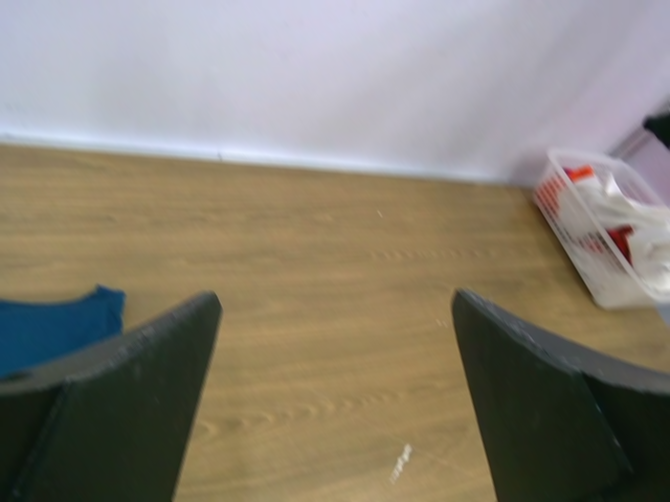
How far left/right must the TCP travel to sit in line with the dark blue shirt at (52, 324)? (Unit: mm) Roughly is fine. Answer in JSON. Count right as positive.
{"right_mm": -288}
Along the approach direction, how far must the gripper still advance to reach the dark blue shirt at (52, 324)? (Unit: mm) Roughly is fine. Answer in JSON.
{"answer_mm": 122}
